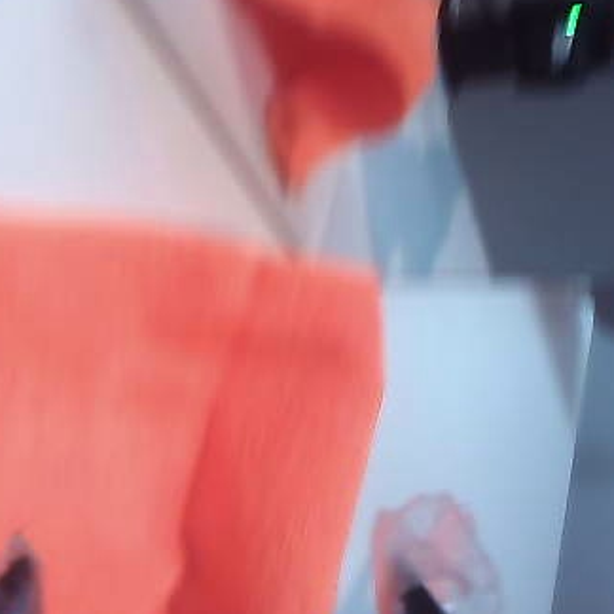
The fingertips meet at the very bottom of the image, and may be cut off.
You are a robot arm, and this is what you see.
### With 0.08m more along my pointing direction, would I still be short of the cloth at pixel [144, 402]? True or false?
true

### The cloth at pixel [144, 402] is to the right of the end effector, true? True or false?
false

